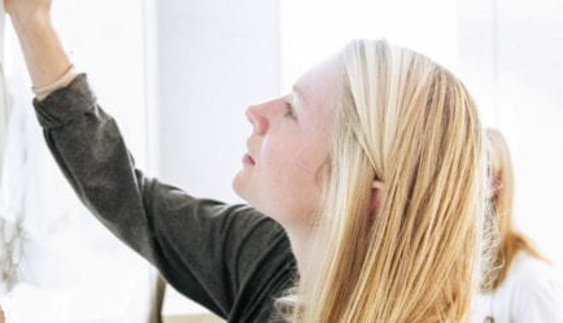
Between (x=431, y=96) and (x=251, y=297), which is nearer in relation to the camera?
(x=431, y=96)

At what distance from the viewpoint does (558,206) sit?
400 cm

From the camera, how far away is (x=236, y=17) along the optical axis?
12.3 feet

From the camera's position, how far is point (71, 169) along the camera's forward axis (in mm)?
817

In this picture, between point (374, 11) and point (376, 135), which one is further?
point (374, 11)

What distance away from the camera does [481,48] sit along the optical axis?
392cm

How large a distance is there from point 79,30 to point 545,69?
383 centimetres

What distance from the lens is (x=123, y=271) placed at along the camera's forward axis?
139 centimetres

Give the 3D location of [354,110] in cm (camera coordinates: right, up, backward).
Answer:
(9, 6, -69)

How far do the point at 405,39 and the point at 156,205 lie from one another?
3284mm

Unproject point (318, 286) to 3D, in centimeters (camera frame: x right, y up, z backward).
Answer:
(5, -15, -68)

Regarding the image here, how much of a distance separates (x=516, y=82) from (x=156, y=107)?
251cm

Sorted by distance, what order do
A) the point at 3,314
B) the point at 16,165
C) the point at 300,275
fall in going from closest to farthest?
1. the point at 3,314
2. the point at 16,165
3. the point at 300,275

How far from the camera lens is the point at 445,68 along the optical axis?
0.72 metres

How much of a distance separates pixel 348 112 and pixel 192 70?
313 centimetres

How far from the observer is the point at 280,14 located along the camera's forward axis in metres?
3.78

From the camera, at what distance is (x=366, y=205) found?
67 centimetres

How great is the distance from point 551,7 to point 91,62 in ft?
12.8

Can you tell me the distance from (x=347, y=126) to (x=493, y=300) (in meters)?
0.77

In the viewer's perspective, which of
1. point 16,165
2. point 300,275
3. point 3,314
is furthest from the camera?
point 300,275

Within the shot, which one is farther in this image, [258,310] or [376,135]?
[258,310]

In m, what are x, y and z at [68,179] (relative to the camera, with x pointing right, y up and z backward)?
(-0.33, -0.03, -0.84)

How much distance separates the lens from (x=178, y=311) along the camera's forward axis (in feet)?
6.19
